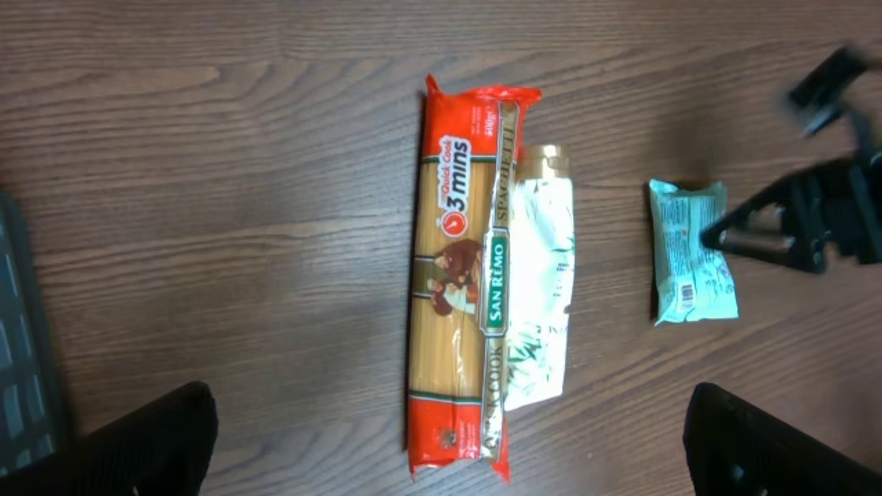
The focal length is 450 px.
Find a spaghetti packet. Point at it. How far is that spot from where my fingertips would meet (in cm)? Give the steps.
Where the fingertips would meet: at (438, 407), depth ≈ 9.5 cm
Spaghetti packet: at (458, 372), depth ≈ 33.6 cm
Forward = object depth − fingertip depth = 33.6 − 9.5 = 24.1 cm
Right of the fingertips ≈ 1.2 cm
Down from the fingertips ≈ 5.9 cm
Distance = √(forward² + right² + down²) = √(24.1² + 1.2² + 5.9²) = 24.8 cm
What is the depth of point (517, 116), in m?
0.338
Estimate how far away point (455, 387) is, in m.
0.335
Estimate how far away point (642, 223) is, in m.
0.418
